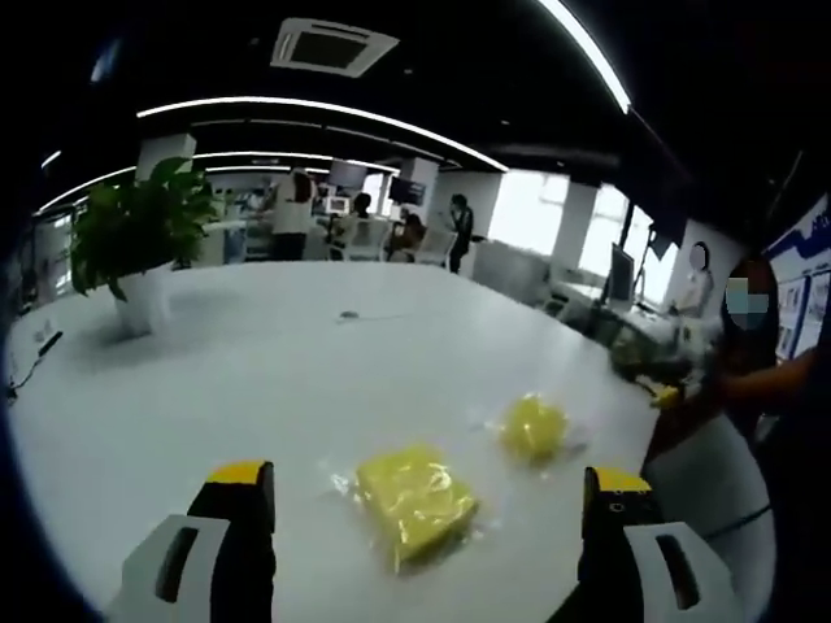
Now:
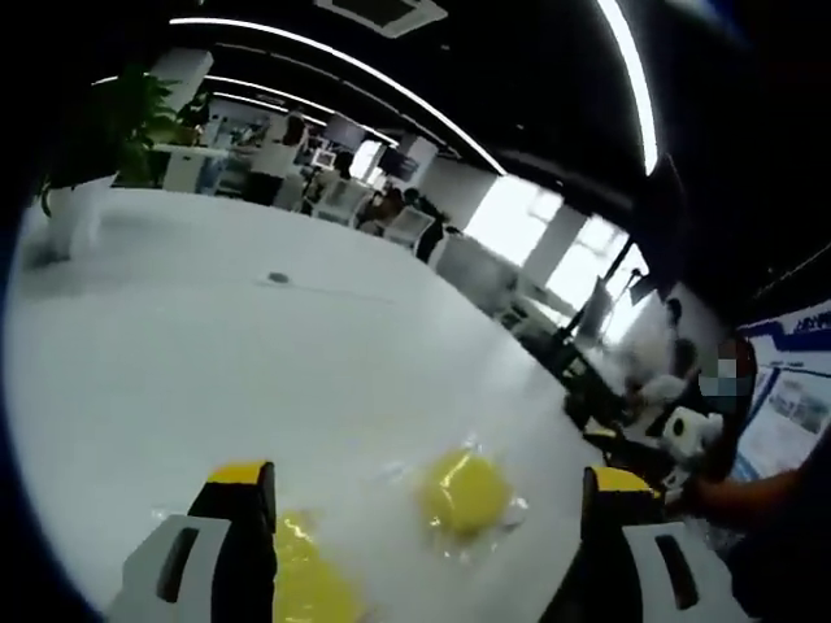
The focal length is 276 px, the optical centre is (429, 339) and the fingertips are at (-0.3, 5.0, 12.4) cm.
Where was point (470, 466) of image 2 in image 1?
[535, 408]
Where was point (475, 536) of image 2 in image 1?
[551, 459]
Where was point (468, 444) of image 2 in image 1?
[528, 396]
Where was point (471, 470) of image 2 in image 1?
[537, 411]
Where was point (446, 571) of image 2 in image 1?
[531, 487]
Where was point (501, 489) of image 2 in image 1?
[561, 418]
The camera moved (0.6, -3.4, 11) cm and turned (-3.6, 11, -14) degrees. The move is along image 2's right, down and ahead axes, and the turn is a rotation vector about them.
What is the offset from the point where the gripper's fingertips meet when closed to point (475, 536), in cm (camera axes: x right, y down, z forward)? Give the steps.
In image 1: (551, 459)
Lens distortion: too large to triangulate
Estimated depth ≈ 21.5 cm
Right of the camera ≈ 4.5 cm
Down from the camera ≈ 19.2 cm
From the fingertips = (right, down, depth) − fingertips = (4.5, 19.2, 21.5) − (-0.3, 5.0, 12.4) = (4.8, 14.2, 9.1) cm
Is that point where the fingertips would close? no
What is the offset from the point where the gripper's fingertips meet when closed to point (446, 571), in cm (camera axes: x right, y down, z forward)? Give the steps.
In image 1: (531, 487)
Lens distortion: too large to triangulate
Estimated depth ≈ 17.0 cm
Right of the camera ≈ 1.4 cm
Down from the camera ≈ 19.6 cm
From the fingertips = (right, down, depth) − fingertips = (1.4, 19.6, 17.0) − (-0.3, 5.0, 12.4) = (1.7, 14.6, 4.6) cm
Is that point where the fingertips would close? no
